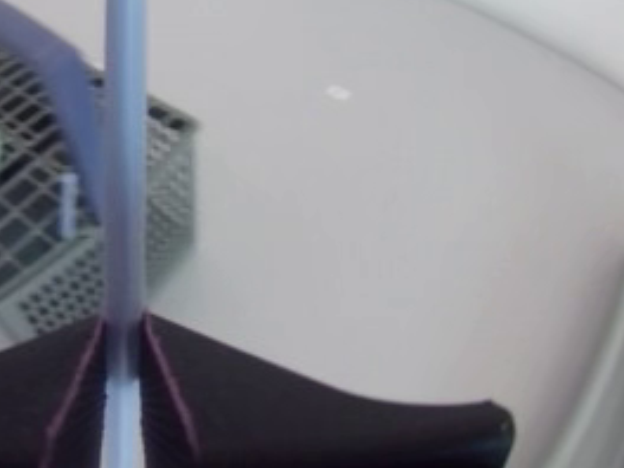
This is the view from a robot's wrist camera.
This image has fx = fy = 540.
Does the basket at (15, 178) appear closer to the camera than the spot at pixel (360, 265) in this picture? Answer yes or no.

yes

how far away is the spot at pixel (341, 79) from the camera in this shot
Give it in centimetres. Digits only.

50.9

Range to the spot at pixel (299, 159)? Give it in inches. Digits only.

17.3

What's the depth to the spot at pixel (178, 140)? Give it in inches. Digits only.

10.8

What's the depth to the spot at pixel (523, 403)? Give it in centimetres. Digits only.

34.8

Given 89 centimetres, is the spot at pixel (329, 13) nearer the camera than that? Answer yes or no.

yes

